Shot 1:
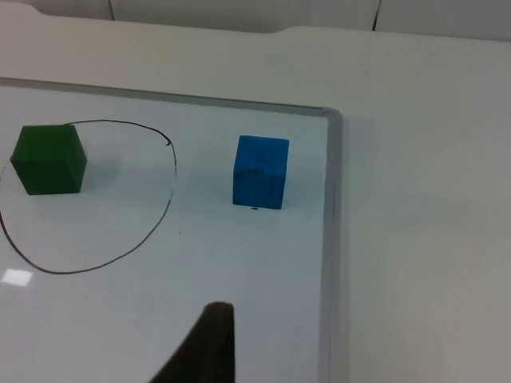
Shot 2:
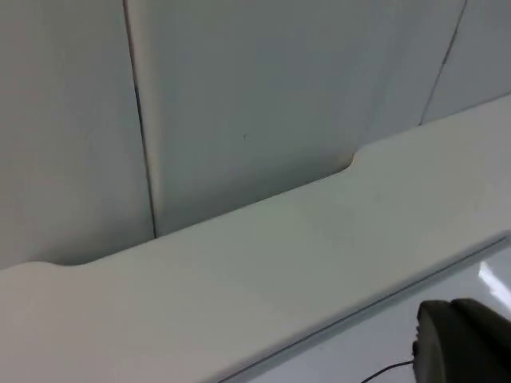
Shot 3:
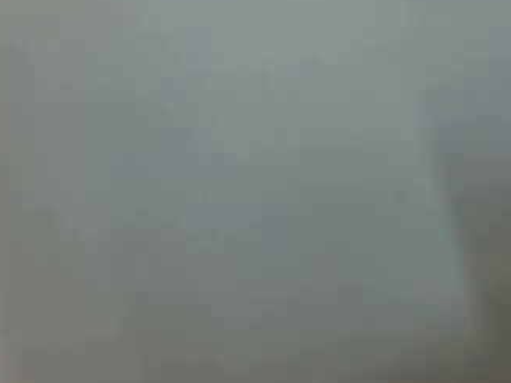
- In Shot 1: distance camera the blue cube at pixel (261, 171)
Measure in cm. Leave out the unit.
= 44.5
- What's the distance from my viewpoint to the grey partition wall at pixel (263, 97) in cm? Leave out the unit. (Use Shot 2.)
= 51.3
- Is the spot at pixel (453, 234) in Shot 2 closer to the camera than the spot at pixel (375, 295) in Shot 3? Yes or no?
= No.
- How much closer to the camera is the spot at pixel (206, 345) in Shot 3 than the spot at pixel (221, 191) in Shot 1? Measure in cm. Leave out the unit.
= 35.5
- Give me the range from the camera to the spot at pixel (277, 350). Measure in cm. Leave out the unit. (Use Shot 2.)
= 43.7
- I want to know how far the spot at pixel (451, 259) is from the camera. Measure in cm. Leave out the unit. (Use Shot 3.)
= 15.1
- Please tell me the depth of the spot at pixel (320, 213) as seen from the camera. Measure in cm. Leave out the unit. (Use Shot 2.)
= 56.3
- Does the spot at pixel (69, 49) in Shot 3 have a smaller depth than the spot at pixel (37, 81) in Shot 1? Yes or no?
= Yes.
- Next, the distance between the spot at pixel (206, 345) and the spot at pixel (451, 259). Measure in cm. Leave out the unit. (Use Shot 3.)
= 4.1
